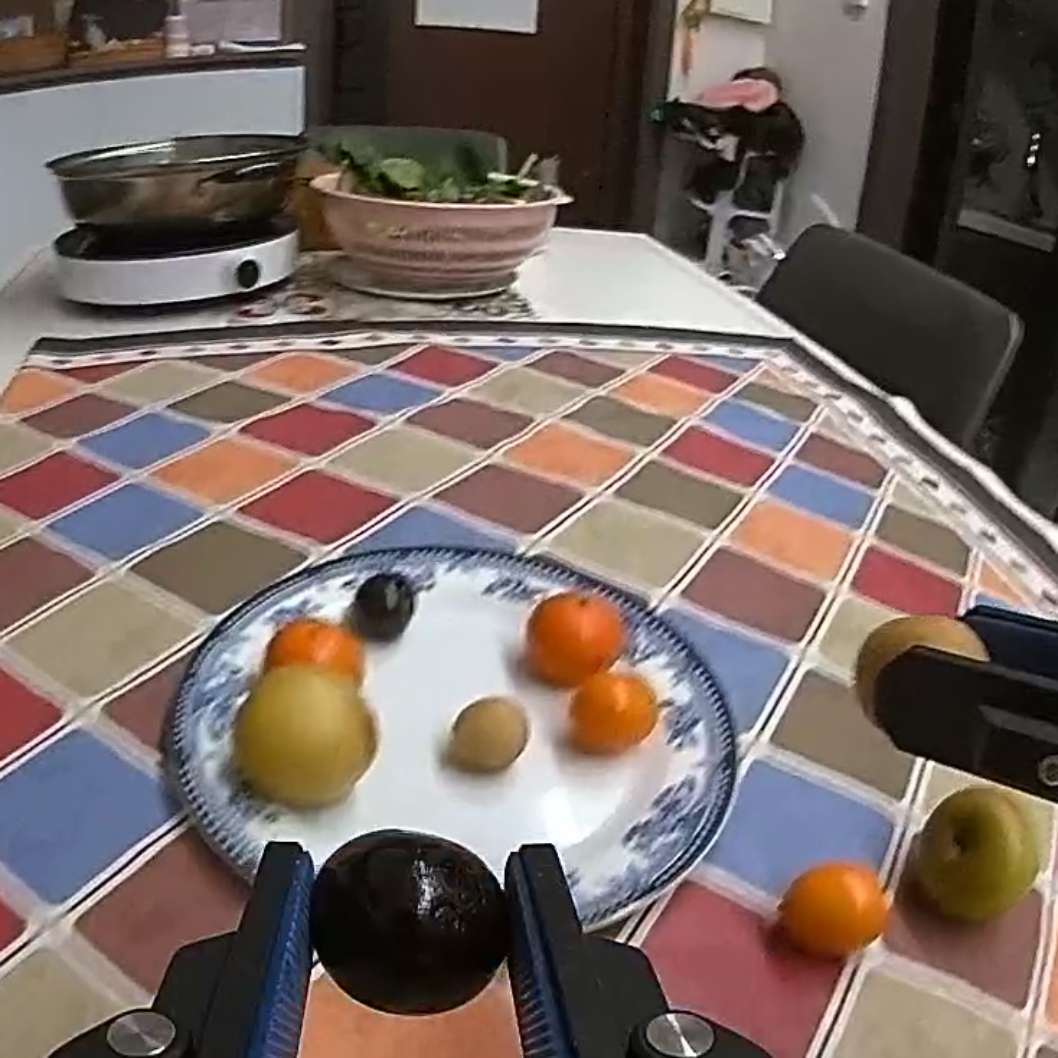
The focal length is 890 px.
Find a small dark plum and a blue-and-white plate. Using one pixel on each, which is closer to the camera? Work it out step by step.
Small dark plum: at (405, 904), depth ≈ 11.0 cm
Blue-and-white plate: at (630, 820), depth ≈ 30.8 cm
Depths: 11.0 < 30.8
Closer to the camera: small dark plum
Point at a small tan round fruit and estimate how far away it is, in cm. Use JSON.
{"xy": [950, 637], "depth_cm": 14.6}
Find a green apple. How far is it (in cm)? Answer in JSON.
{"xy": [975, 859], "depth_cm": 25.8}
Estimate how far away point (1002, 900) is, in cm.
25.4
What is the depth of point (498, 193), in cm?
81.3
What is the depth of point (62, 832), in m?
0.30
